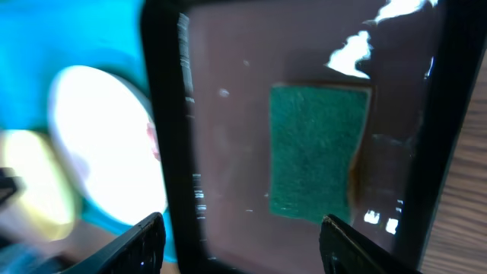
Not the length, the width: how wide is the green sponge at (316,152), in centimeters? Answer in a sentence.
=> I'd put it at 5.1 centimeters.
